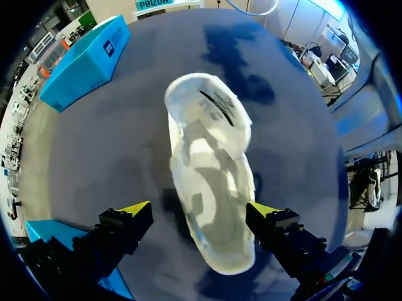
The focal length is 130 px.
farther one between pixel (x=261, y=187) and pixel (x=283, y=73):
Pixel (x=283, y=73).
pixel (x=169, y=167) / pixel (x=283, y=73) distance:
389 mm.
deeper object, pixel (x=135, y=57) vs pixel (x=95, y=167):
Pixel (x=135, y=57).
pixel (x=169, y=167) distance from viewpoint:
222 mm.
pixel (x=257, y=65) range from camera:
277 mm.
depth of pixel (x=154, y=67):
284 mm.
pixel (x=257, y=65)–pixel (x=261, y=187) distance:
312 mm.
